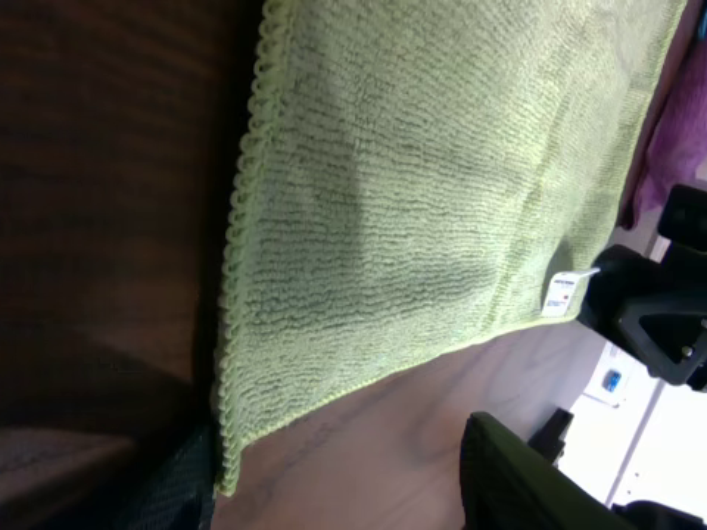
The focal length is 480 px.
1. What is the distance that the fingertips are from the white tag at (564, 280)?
22.9 cm
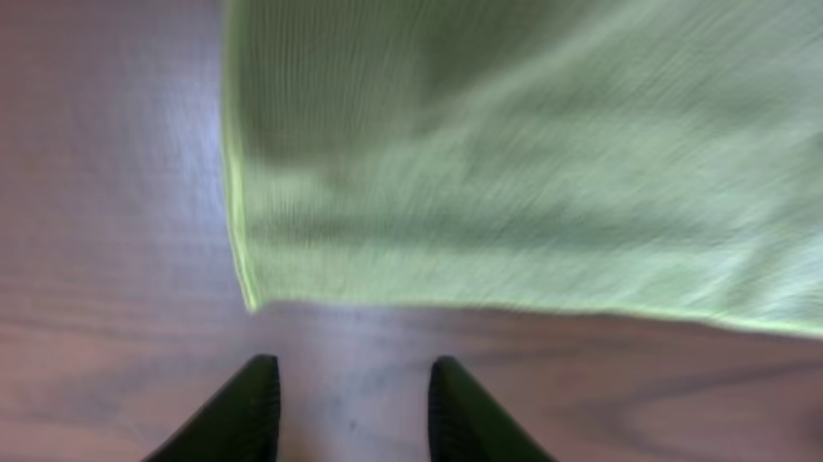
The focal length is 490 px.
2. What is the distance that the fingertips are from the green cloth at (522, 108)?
7.8 cm
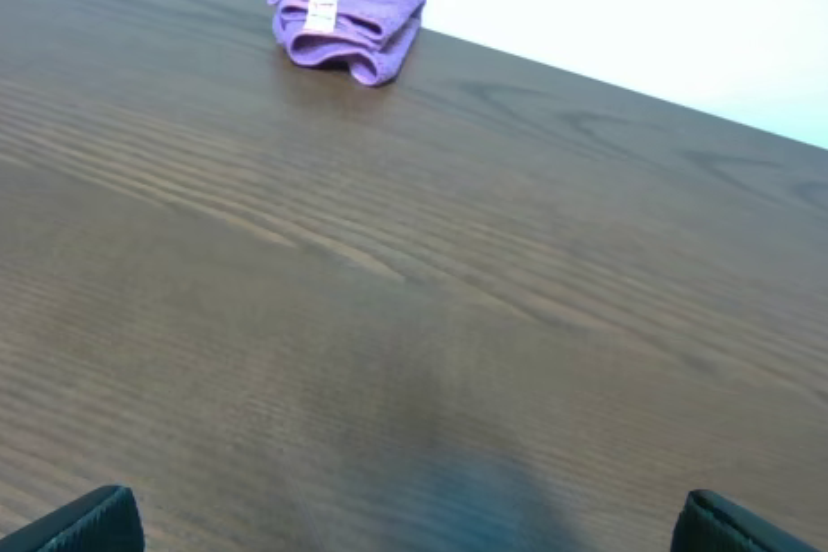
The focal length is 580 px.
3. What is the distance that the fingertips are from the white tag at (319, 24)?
41.8 cm
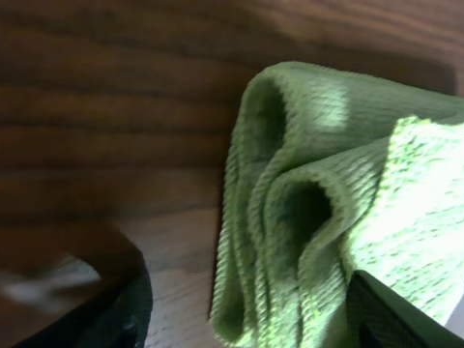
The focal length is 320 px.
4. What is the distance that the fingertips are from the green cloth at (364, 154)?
5.4 cm
